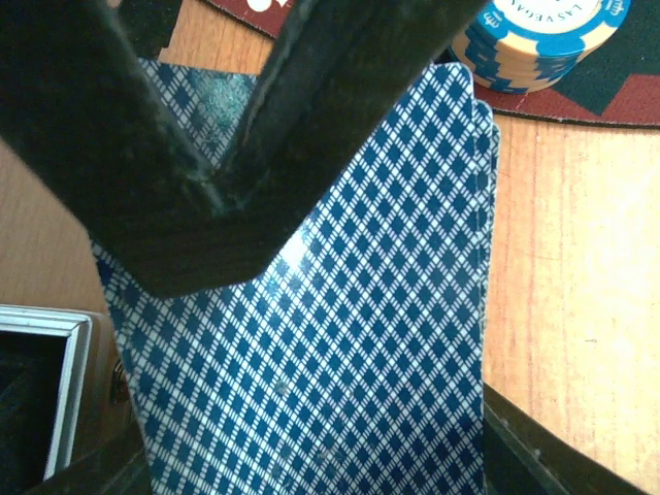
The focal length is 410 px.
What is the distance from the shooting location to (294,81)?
0.04 meters

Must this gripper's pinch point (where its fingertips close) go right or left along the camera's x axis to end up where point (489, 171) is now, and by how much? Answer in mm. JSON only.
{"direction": "right", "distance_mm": 25}

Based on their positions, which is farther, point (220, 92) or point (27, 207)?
point (27, 207)

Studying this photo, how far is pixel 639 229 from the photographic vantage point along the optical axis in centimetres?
10.9

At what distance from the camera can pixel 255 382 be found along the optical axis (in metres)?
0.07

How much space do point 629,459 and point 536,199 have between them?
6.9 centimetres

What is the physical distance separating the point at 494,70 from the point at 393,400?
89 mm

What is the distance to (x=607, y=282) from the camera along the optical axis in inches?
4.20

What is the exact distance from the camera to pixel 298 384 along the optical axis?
6.6 centimetres

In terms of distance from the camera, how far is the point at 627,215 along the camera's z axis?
11.0cm

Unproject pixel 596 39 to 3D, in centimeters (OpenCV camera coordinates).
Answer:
(6.4, -5.0, 9.5)

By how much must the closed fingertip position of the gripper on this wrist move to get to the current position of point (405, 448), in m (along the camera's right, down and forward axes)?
(0.012, 0.000, -0.026)

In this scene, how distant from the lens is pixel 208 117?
0.194 feet

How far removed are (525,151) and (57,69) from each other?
117mm

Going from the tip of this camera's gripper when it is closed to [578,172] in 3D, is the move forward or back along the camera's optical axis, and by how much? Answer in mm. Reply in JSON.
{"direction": "forward", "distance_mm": 18}

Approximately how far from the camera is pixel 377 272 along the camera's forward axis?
0.07 metres

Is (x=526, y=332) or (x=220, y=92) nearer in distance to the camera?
(x=220, y=92)

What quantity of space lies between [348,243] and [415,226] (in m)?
0.01

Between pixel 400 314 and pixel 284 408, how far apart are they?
25mm

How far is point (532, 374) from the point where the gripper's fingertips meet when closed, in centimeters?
5.3

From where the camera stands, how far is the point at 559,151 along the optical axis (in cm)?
11.4

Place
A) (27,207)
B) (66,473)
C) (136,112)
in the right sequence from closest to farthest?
(136,112)
(66,473)
(27,207)

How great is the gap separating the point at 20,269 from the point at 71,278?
16 mm

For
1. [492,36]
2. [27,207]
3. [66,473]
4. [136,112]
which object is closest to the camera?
[136,112]

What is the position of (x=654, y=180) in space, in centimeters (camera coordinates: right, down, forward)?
(9.1, -1.9, 11.1)

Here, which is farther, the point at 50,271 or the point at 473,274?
the point at 50,271

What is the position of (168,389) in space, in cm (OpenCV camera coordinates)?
(-2.4, 2.1, 6.1)
